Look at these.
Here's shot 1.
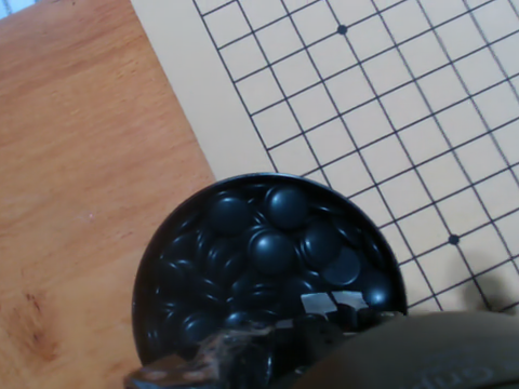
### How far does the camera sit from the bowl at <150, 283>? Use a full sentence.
Measured from the camera, the bowl at <150, 283> is 0.241 metres away.

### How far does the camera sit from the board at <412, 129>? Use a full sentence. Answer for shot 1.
The z-distance from the camera to the board at <412, 129> is 0.285 metres.

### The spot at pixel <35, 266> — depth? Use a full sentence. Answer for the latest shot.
The image puts the spot at pixel <35, 266> at a depth of 0.283 metres.

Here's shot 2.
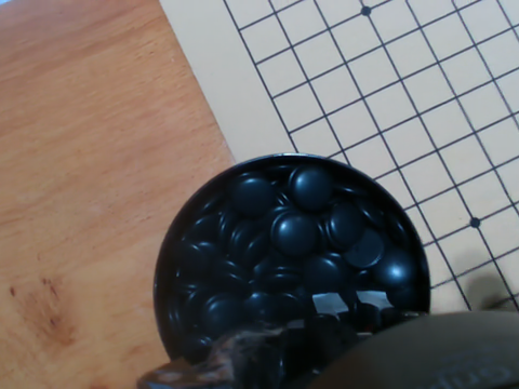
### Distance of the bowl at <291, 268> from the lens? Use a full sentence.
The distance from the camera to the bowl at <291, 268> is 0.237 metres.

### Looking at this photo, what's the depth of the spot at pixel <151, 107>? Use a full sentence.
From where the picture was taken, the spot at pixel <151, 107> is about 0.287 metres away.

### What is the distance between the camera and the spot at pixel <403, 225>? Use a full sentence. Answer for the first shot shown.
Along the camera's viewing axis, the spot at pixel <403, 225> is 0.278 metres out.

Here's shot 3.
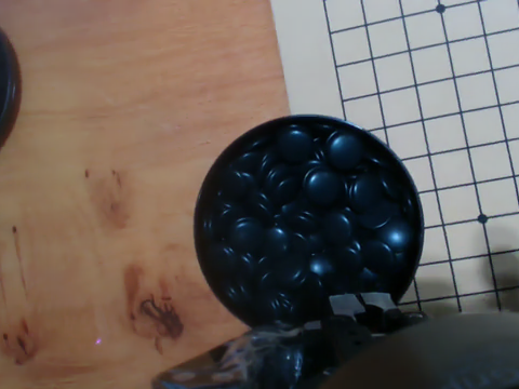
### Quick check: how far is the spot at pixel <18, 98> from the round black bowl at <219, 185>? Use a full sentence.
The distance separating the spot at pixel <18, 98> and the round black bowl at <219, 185> is roughly 0.168 metres.

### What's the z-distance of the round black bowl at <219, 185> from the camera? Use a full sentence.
The z-distance from the camera to the round black bowl at <219, 185> is 0.288 metres.

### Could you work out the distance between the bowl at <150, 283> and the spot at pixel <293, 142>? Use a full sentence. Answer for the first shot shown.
The segment joining the bowl at <150, 283> and the spot at pixel <293, 142> has a length of 0.114 metres.

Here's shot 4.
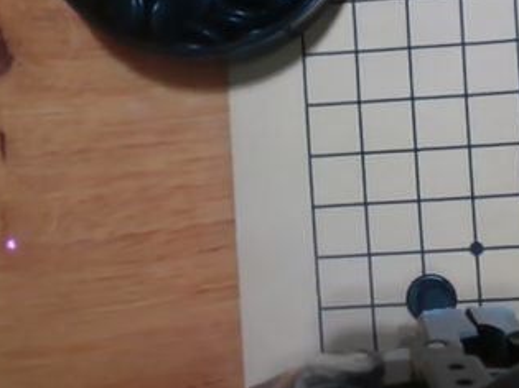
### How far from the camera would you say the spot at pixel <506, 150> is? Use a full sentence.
The camera is separated from the spot at pixel <506, 150> by 0.318 metres.

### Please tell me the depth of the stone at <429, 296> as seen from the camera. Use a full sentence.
From the lens, the stone at <429, 296> is about 0.322 metres away.

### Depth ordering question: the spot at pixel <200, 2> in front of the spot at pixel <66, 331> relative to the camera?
yes

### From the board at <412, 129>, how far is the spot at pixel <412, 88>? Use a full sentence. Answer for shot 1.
The straight-line distance between the board at <412, 129> and the spot at pixel <412, 88> is 0.024 metres.

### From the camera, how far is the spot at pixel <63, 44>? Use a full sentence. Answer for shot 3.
In camera coordinates, the spot at pixel <63, 44> has a depth of 0.349 metres.

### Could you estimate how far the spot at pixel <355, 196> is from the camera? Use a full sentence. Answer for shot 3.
The spot at pixel <355, 196> appears at a camera distance of 0.275 metres.

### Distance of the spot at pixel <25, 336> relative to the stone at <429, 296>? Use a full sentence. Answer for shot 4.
The distance from the stone at <429, 296> to the spot at pixel <25, 336> is 0.182 metres.

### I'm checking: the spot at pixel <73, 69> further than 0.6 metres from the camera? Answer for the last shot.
no

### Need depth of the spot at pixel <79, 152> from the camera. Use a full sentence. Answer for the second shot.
The spot at pixel <79, 152> lies at roughly 0.286 metres from the camera.

